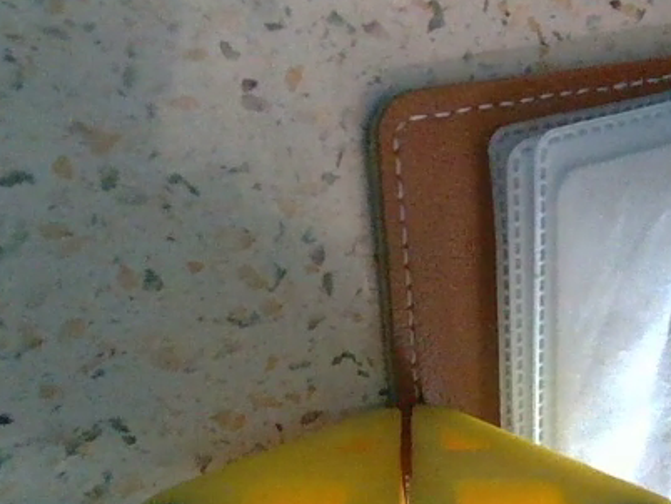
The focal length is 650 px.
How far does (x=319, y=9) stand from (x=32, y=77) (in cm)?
3.0

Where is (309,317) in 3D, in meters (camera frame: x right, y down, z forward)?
(-0.003, 0.008, 0.083)

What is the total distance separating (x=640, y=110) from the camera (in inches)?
3.40

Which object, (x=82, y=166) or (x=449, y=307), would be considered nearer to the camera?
(x=82, y=166)

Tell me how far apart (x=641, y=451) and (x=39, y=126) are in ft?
0.336

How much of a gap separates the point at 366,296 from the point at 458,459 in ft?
0.075

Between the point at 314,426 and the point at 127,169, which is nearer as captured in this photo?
the point at 127,169

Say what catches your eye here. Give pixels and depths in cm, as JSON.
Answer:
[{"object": "holder", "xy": [438, 254], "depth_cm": 8.5}]

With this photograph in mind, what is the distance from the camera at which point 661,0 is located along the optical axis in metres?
0.088

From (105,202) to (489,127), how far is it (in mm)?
47

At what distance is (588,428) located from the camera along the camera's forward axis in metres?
0.101

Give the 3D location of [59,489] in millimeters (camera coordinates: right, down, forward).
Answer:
(-30, 26, 77)

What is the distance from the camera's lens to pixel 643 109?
0.086 metres

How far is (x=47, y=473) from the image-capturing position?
7.6cm

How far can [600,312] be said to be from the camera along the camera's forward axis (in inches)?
3.72

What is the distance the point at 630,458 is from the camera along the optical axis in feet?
0.352

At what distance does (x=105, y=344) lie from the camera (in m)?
0.074

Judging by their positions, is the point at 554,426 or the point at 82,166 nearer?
the point at 82,166
